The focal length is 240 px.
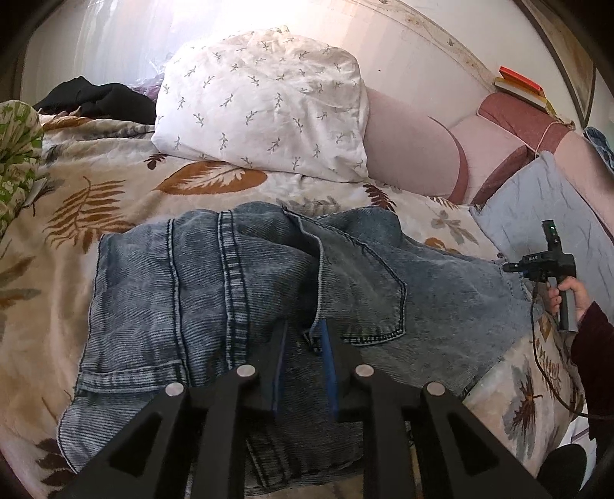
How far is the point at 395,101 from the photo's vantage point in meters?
0.450

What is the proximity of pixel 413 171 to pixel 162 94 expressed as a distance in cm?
54.7

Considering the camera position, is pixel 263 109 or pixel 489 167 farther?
pixel 489 167

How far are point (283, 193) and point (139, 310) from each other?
24.3cm

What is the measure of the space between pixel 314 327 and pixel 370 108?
484 mm

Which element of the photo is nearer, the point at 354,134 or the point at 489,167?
the point at 354,134

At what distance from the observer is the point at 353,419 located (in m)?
0.063

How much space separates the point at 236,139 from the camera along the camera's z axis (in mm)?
292

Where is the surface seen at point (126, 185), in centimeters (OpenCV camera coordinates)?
(-22.2, -9.9, 22.4)

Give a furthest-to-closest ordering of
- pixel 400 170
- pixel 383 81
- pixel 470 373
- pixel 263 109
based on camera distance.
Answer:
1. pixel 383 81
2. pixel 400 170
3. pixel 263 109
4. pixel 470 373

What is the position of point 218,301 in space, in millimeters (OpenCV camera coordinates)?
(-42, 18, 111)

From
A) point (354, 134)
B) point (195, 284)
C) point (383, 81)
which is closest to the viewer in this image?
point (195, 284)

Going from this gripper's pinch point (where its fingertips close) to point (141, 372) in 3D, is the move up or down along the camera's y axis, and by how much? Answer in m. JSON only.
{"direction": "down", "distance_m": 0.018}

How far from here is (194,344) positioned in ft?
0.326

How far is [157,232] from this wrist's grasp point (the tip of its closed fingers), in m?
0.109

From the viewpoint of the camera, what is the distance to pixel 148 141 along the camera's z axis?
0.289 meters

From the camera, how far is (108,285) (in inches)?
4.23

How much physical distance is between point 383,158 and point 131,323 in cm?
52.1

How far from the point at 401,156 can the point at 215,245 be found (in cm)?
49.6

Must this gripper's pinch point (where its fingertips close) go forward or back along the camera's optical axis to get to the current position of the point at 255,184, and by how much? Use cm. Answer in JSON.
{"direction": "forward", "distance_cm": 17.2}

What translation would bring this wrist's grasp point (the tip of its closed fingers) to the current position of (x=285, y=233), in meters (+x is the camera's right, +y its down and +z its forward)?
(-0.011, -0.055, 0.025)

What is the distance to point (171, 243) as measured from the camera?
0.127 metres

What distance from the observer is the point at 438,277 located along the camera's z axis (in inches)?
9.39

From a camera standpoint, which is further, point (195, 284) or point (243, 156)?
point (243, 156)

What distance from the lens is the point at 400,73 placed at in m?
0.528

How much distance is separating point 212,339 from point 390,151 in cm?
51.0

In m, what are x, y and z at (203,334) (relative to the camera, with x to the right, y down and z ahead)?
(-0.047, 0.033, 0.102)
